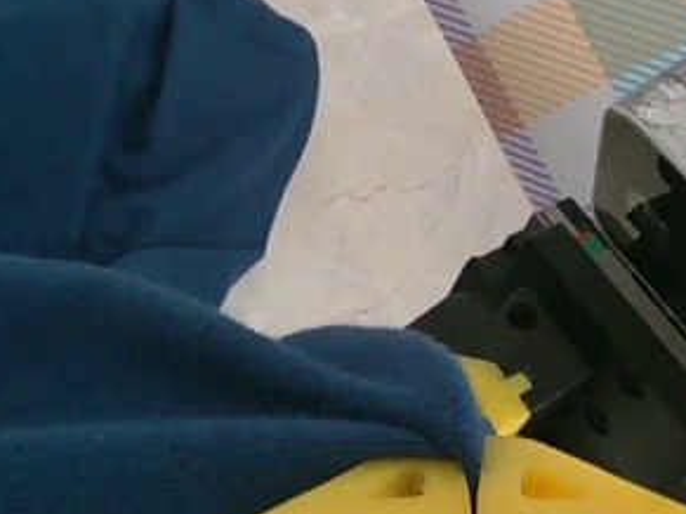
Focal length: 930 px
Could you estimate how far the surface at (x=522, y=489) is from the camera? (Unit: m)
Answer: Maybe 0.081 meters.
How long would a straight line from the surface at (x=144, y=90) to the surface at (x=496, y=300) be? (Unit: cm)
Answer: Close to 30.9 centimeters.
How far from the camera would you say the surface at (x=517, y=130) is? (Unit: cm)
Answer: 78.7 centimeters.
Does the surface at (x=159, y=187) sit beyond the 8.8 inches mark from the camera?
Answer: yes
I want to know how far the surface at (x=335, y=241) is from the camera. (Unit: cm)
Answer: It's 54.4 centimeters away.
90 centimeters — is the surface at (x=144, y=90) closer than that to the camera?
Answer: yes
